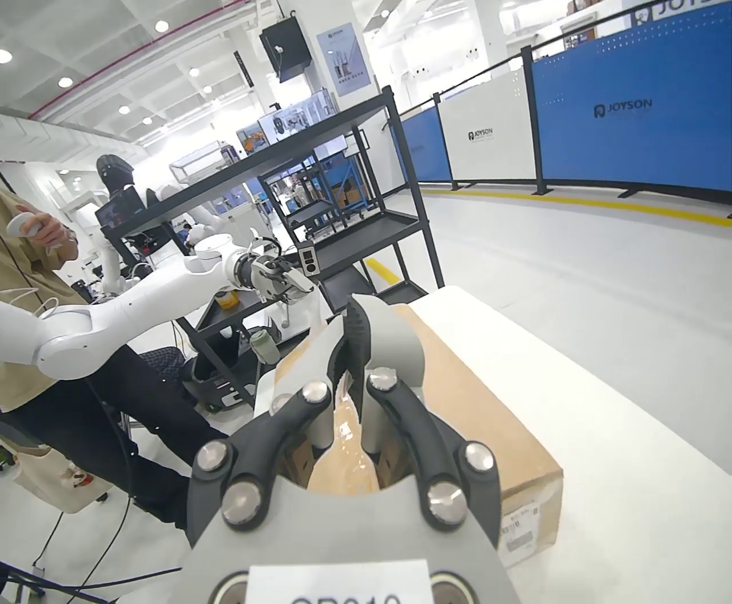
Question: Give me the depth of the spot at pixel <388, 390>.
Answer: around 8.2 centimeters

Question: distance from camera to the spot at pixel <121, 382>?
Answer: around 81.6 centimeters

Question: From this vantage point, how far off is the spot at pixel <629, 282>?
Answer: around 125.1 centimeters

